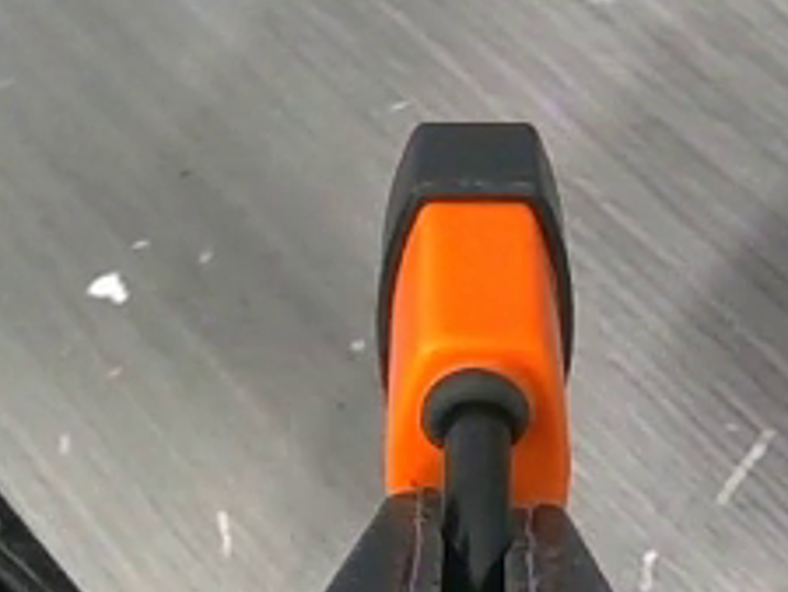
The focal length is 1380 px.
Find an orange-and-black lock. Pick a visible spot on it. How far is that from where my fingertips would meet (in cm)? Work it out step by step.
Where the fingertips would meet: at (475, 528), depth ≈ 14.9 cm
Orange-and-black lock: at (471, 310), depth ≈ 14.3 cm
Forward = object depth - fingertip depth = 14.3 - 14.9 = -0.6 cm
Right of the fingertips ≈ 0.0 cm
Down from the fingertips ≈ -2.3 cm
Total distance = √(forward² + right² + down²) = √((-0.6)² + 0.0² + (-2.3)²) = 2.4 cm
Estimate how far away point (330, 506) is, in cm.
28.8
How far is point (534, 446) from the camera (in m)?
0.141
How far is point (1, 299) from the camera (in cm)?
33.0
